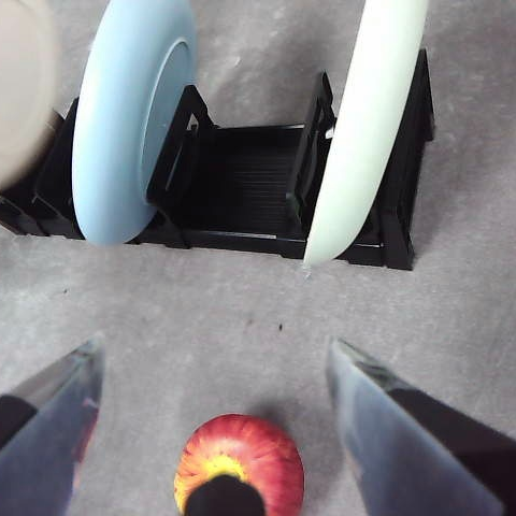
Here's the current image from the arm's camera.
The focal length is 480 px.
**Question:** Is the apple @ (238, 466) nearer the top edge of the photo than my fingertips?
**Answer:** no

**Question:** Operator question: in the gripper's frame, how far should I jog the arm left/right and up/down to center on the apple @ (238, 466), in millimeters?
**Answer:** 11 right / 125 down

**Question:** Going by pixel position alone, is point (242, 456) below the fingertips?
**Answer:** yes

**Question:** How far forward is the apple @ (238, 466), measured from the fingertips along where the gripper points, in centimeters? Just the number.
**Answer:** 8.6

